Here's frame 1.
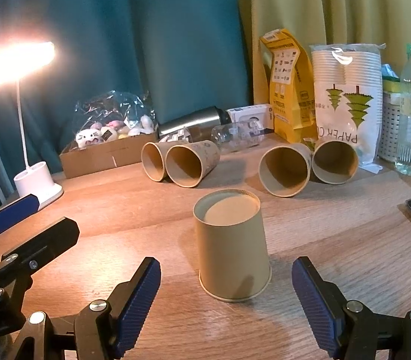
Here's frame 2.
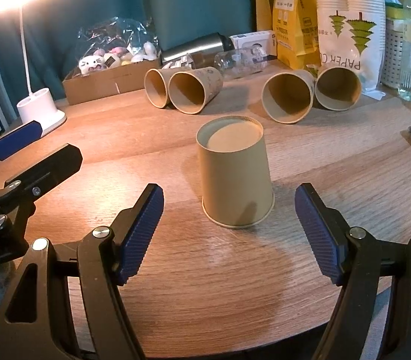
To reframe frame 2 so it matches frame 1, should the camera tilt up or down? up
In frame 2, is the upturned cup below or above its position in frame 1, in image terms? above
